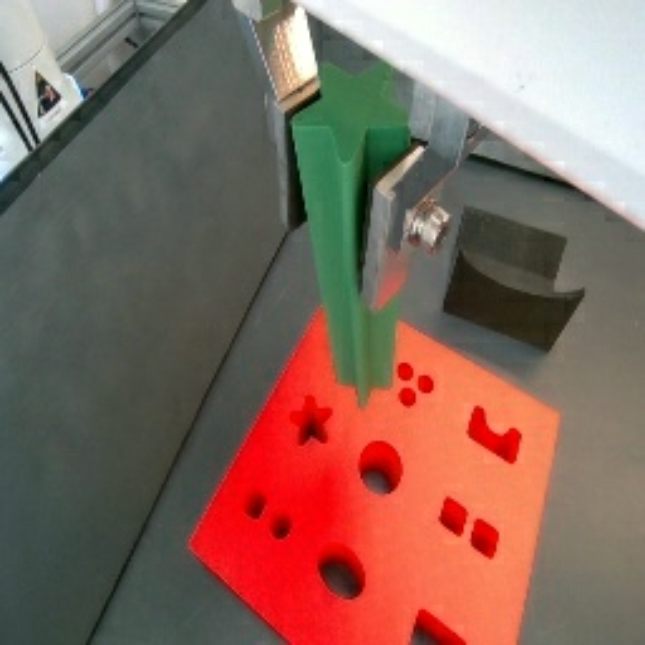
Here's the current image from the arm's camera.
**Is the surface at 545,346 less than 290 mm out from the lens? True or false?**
False

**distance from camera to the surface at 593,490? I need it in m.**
Estimated at 0.363 m.

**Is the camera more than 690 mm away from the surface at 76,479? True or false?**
False

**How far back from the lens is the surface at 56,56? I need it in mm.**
I'd say 747 mm.

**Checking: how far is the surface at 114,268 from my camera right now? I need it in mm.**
360 mm or so.

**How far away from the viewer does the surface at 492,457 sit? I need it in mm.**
Close to 327 mm.

